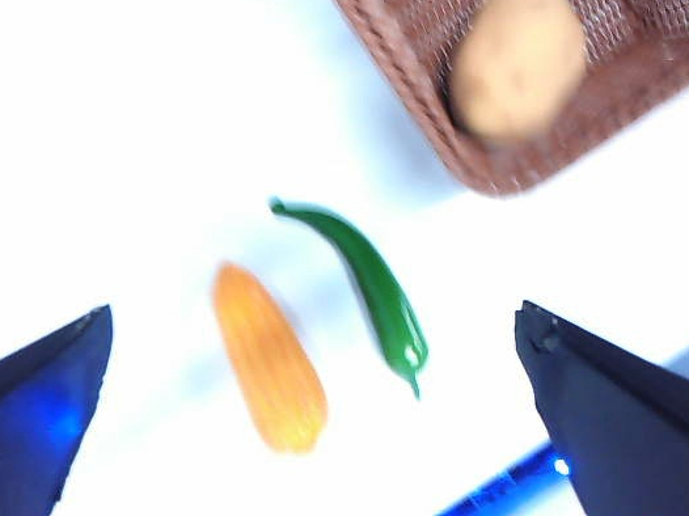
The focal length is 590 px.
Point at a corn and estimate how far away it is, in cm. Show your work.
Location: (282, 388)
Opposite edges: (232, 265), (306, 451)
Apparent span = sqrt((306 - 232)^2 + (451 - 265)^2) = 200 px
Real span: about 13.4 cm
Distance = focal length * real span / apparent span = 590 * 13.4 / 200 = 39.5 cm
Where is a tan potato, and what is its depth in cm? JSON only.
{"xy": [546, 58], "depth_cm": 38.3}
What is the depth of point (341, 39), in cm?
47.8
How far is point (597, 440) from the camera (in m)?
0.090
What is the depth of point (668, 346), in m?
0.411
